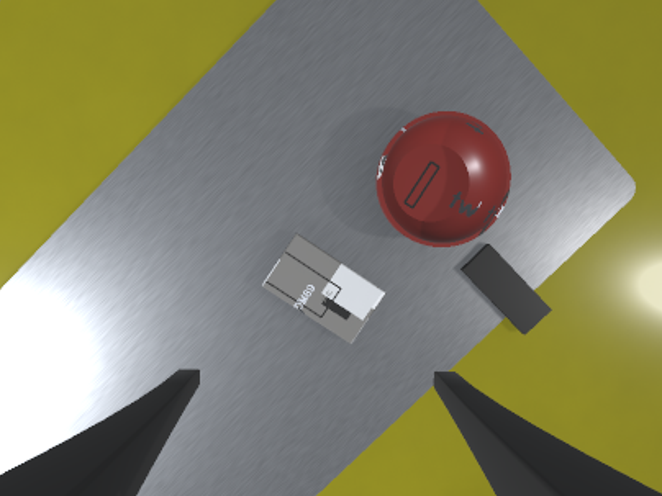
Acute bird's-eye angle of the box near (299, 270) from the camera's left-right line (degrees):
34°
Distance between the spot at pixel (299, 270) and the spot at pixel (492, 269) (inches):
5.3 in
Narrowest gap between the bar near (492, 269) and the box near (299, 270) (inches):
2.2 in
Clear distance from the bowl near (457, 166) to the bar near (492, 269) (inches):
0.8 in
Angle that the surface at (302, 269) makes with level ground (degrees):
0°
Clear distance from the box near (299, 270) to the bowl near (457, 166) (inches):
1.5 in
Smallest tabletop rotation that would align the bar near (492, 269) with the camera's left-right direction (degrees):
45°
